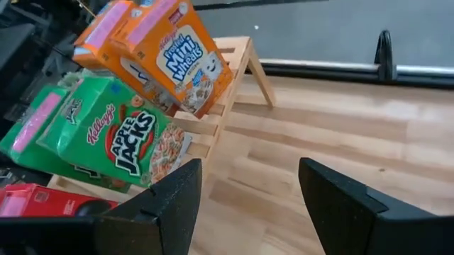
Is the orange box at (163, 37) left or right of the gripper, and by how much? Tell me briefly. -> 71 mm left or so.
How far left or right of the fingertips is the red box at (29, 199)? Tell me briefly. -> Around 148 mm left.
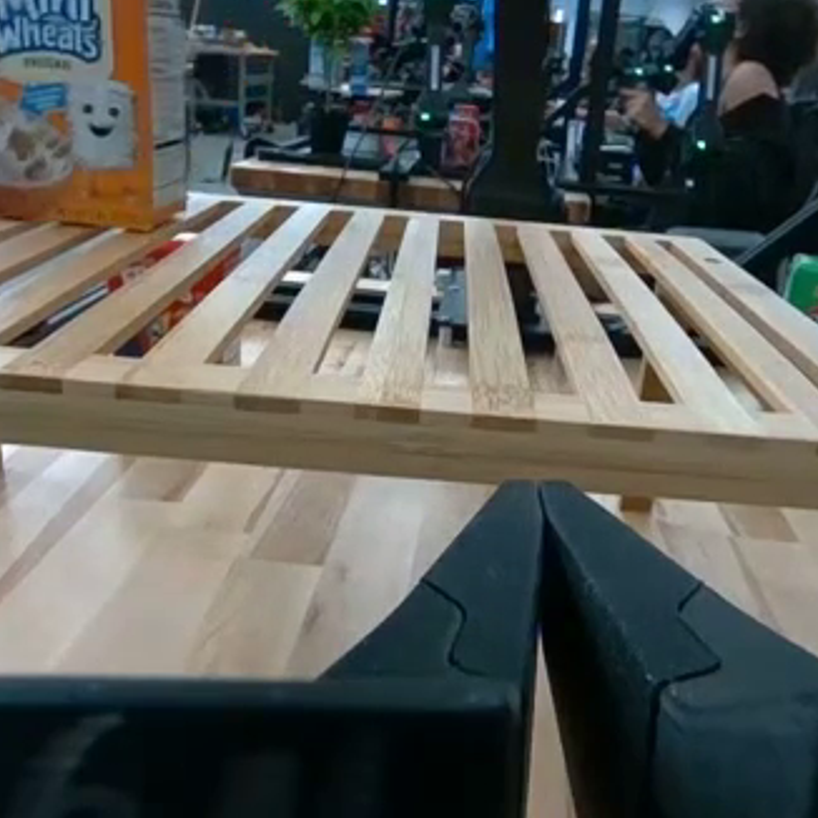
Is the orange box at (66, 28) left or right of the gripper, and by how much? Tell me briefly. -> 158 mm left or so.
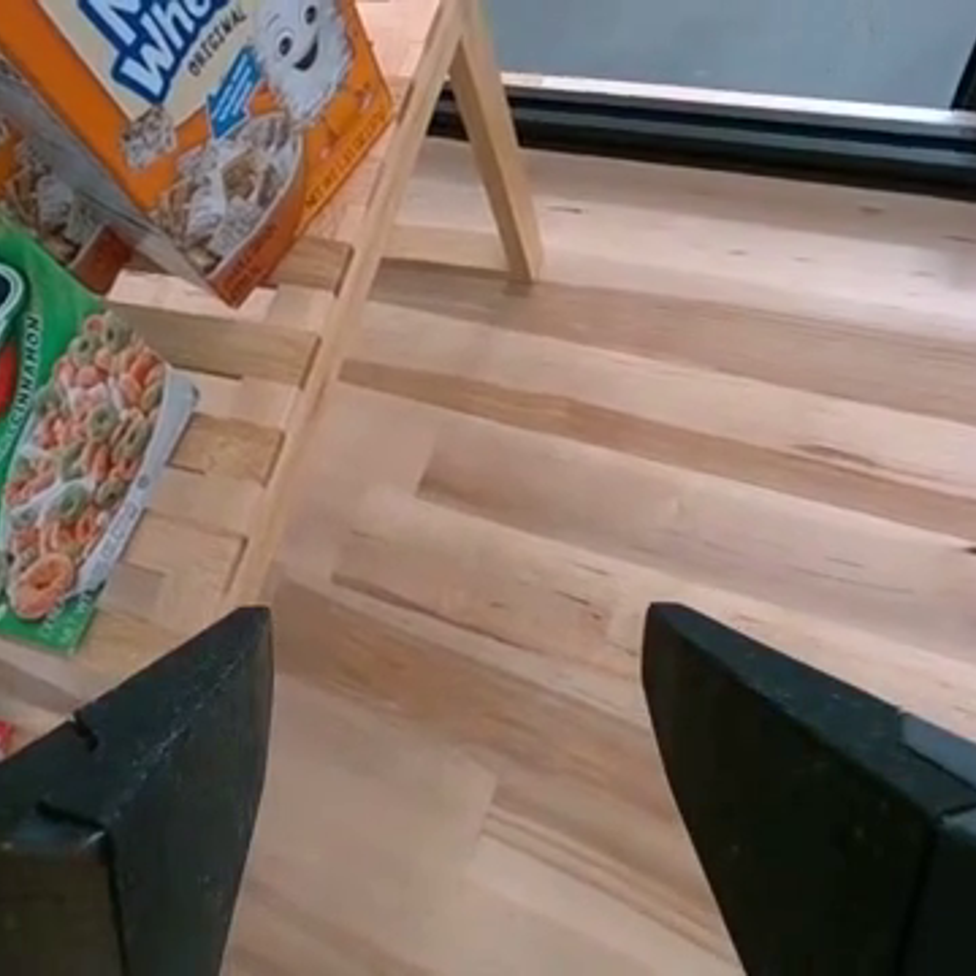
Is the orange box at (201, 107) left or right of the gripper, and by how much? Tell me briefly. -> 50 mm left or so.
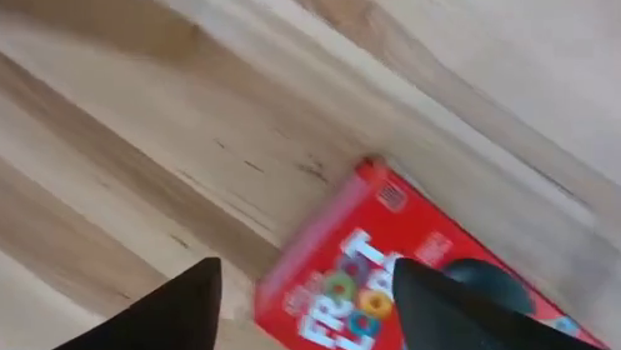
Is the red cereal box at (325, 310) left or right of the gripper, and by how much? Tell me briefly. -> 12 mm right or so.
